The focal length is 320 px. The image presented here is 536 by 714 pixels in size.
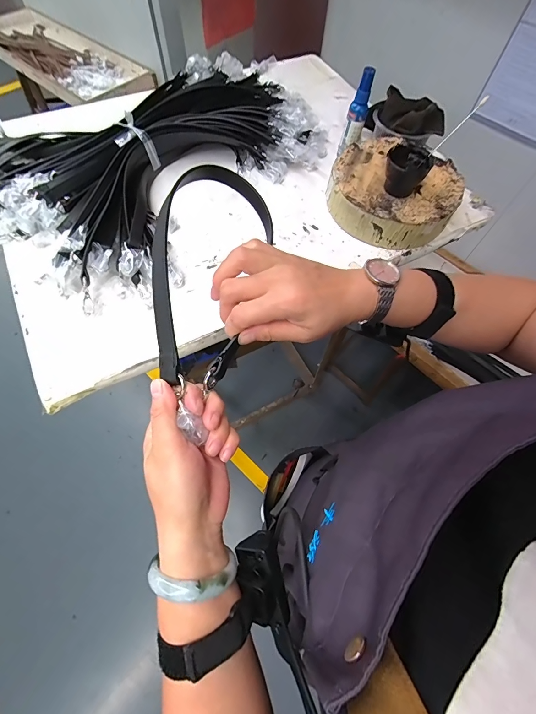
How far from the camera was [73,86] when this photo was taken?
4.869ft

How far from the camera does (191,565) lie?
0.22 meters

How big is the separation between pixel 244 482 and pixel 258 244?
113.3 centimetres

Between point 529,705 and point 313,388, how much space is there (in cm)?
122.2

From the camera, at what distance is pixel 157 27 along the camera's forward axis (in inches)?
50.72

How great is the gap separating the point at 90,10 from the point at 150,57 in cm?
41.2

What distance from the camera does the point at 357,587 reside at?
16.1 centimetres

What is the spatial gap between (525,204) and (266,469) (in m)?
1.15

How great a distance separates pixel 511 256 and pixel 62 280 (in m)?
1.07

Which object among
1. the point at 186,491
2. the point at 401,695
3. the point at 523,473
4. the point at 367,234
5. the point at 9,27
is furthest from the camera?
the point at 9,27

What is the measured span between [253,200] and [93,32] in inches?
82.92

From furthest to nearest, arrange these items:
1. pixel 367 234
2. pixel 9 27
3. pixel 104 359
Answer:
pixel 9 27
pixel 367 234
pixel 104 359

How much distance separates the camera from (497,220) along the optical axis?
0.86 meters

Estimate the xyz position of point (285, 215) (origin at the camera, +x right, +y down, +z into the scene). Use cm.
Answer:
(2.9, -23.3, 52.2)

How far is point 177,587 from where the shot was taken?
217mm

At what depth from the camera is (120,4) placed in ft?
4.39

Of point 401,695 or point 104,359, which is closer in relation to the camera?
point 401,695

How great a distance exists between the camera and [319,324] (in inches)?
10.24

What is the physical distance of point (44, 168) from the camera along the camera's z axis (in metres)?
0.49

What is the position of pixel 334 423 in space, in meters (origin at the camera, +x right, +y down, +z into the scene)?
(0.275, 0.275, 1.309)

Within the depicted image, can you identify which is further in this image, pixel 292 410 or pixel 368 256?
pixel 292 410

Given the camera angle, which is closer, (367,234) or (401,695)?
(401,695)

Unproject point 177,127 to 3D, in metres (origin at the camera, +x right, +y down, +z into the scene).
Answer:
(-0.142, -0.361, 0.500)
